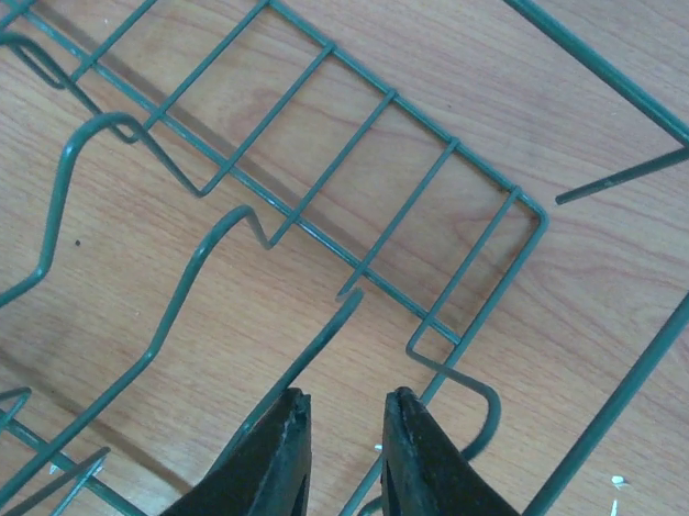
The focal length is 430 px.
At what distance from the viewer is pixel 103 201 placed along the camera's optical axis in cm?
15.4

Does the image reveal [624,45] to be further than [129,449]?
Yes

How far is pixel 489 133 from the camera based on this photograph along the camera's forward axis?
169mm

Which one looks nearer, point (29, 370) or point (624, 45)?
point (29, 370)

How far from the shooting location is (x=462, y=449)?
0.16 meters

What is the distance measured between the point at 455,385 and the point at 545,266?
5.8cm

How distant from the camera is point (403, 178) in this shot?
0.540 ft

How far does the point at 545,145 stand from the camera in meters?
0.17

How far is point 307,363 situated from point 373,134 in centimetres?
8.9

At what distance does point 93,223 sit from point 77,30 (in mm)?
73

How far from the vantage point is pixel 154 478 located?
0.489 ft

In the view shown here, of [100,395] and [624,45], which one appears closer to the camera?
[100,395]

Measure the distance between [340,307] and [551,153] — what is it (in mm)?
104

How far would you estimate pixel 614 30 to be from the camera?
177 millimetres

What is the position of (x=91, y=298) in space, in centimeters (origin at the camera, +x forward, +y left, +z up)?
(15.1, 9.0, -1.4)

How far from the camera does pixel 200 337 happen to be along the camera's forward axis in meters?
0.15

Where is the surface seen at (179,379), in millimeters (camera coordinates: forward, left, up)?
(152, 59, -43)

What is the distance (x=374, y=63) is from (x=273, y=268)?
0.09 meters

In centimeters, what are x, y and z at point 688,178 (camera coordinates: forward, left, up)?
(17.5, -14.2, 3.3)

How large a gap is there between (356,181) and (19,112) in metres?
0.12

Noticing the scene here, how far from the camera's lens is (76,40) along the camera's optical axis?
15.7cm
